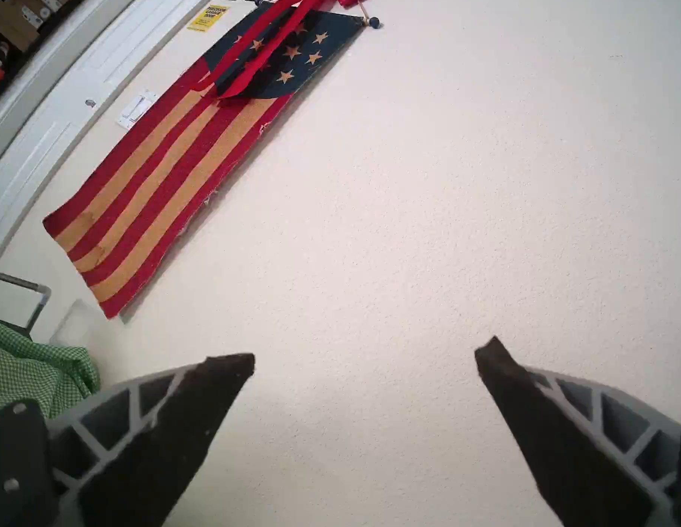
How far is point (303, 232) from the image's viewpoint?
21.15 inches

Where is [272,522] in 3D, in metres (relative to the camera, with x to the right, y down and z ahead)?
(-0.082, 0.305, 0.399)

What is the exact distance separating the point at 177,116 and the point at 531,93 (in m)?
0.68

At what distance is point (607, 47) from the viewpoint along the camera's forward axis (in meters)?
0.48

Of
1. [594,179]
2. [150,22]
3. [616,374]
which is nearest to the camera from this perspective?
[616,374]

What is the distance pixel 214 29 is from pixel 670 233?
103.4 cm

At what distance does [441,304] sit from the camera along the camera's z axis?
1.410ft

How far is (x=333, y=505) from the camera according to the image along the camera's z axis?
38.5 centimetres

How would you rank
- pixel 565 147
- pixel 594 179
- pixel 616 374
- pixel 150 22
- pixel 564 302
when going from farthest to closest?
pixel 150 22 → pixel 565 147 → pixel 594 179 → pixel 564 302 → pixel 616 374

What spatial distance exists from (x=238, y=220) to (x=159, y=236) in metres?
0.16

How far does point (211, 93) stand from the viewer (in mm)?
735

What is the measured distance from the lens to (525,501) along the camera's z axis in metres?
0.32

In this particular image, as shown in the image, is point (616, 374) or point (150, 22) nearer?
point (616, 374)

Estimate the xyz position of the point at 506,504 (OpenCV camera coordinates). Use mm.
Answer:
(166, 245, 329)

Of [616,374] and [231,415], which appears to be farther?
[231,415]

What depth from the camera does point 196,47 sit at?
854mm

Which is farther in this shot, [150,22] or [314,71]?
[150,22]

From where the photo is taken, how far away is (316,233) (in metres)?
0.53

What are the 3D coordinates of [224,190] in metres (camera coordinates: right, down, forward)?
(-0.198, -0.126, 0.624)

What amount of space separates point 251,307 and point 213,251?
4.96 inches

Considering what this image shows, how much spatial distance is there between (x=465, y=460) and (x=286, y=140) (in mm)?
541

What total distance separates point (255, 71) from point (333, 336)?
1.733 feet

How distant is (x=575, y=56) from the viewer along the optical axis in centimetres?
49.5
